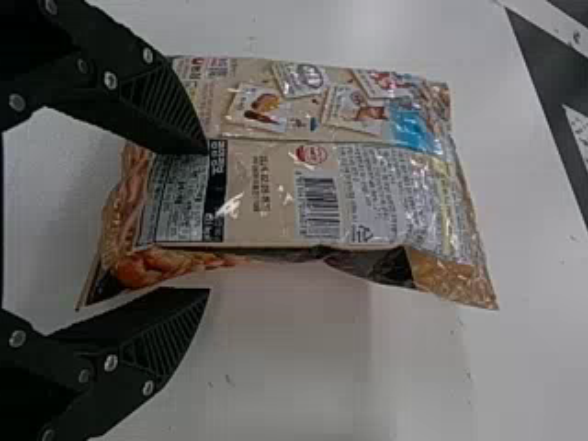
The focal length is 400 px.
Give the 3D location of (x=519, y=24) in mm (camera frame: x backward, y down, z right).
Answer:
(-2631, -1384, 1583)

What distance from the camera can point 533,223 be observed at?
36.7cm

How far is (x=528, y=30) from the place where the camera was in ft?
8.741

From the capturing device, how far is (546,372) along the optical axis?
0.287 metres

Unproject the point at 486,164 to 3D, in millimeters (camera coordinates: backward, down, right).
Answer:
(-379, -56, 192)

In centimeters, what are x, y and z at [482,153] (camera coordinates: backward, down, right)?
(-38.5, -6.8, 19.1)

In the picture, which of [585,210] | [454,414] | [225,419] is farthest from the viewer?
[585,210]

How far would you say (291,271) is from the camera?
245mm

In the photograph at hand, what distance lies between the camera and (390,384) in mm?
235

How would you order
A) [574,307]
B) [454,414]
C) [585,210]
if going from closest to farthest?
[454,414] → [574,307] → [585,210]

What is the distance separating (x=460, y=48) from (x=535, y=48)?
2730 mm

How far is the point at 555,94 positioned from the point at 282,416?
289.6cm

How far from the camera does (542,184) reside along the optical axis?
405 mm

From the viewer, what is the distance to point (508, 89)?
0.470 meters

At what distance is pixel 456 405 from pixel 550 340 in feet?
0.402

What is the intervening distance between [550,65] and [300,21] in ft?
9.670

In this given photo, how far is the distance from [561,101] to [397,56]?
102.47 inches

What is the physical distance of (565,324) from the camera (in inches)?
12.58

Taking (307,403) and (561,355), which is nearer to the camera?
(307,403)

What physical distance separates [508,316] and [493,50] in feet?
1.237

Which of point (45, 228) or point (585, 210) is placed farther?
point (585, 210)

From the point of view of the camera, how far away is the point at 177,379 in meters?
0.196

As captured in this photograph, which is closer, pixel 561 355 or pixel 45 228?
pixel 45 228
